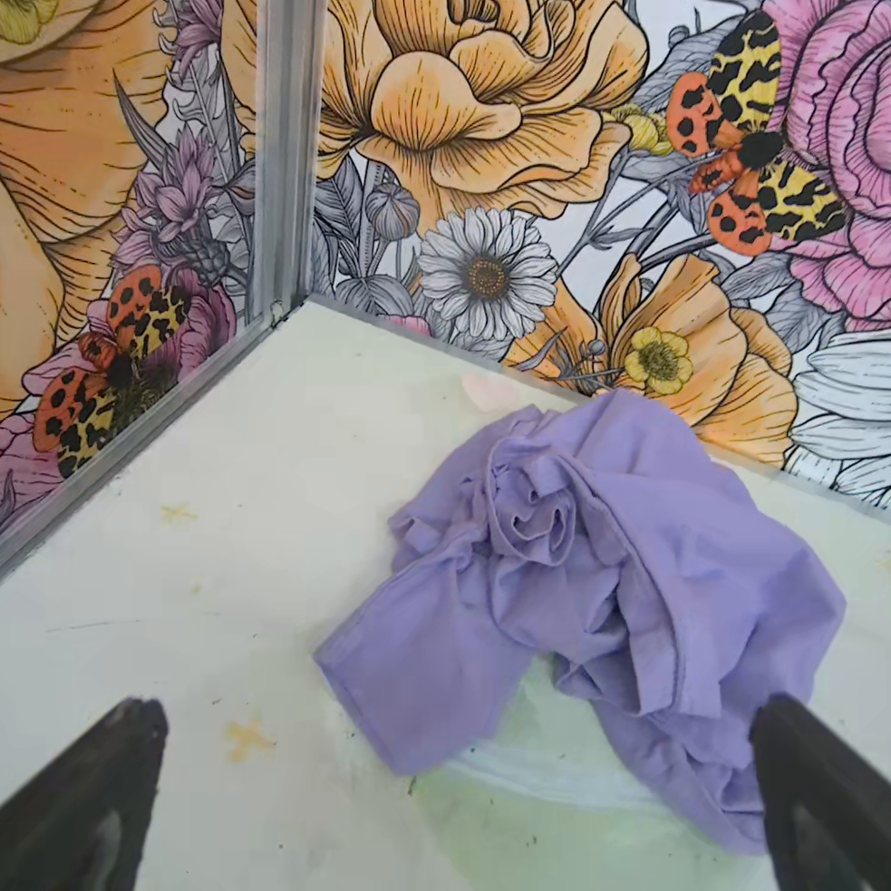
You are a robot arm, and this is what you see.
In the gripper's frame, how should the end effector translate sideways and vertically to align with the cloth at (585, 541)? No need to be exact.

Right 73 millimeters; down 135 millimeters.

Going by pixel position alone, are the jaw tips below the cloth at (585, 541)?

Yes.

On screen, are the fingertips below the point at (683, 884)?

No.

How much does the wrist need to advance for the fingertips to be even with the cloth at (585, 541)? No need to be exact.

Approximately 207 millimeters.

